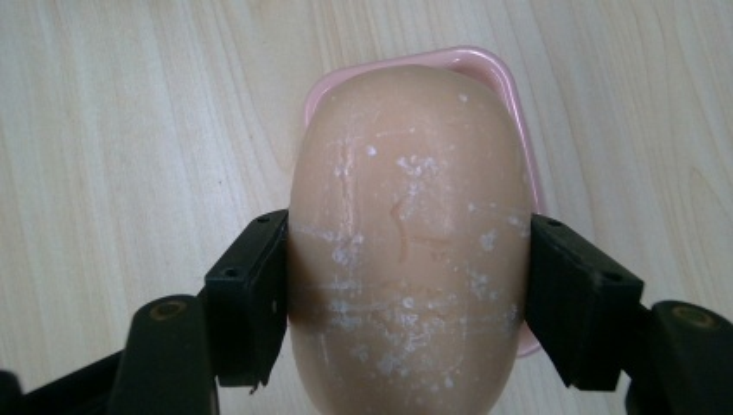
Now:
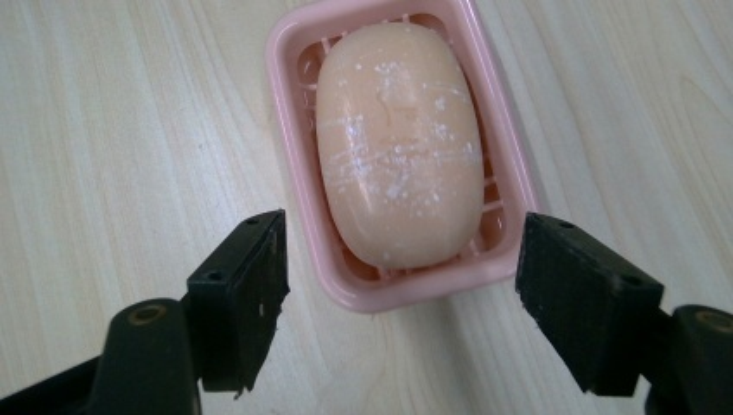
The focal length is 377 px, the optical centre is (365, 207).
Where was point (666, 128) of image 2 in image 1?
[671, 215]
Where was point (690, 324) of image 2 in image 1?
on the gripper
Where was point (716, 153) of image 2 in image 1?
[713, 244]
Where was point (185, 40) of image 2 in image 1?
[212, 69]
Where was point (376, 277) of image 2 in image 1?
hidden
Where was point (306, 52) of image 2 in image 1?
hidden
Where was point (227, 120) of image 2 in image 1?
[249, 158]
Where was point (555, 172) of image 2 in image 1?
hidden
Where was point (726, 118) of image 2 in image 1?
[726, 212]
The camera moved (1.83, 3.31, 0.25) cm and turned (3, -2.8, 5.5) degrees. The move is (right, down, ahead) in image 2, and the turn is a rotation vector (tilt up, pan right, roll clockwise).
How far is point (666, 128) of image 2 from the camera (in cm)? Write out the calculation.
Match in image 1: (671, 215)
Lens distortion: small
With the camera's turn undone = (671, 215) rotated by (-3, 2.8, -5.5) degrees = (703, 204)
Disparity in y = 204 - 128 = 76 px
Pixels from centre = 204 - 207 = -3 px
Depth = (focal length * move down - pixels from centre * move ahead) / disparity = (377 * 3.31 - (-3) * 0.25) / 76 = (1247.87 - (-0.75)) / 76 = 1248.62 / 76 = 16.4 cm
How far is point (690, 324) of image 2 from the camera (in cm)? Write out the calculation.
Match in image 1: it moves with the camera, so can't triangulate
Estimated depth ≈ 5.9 cm
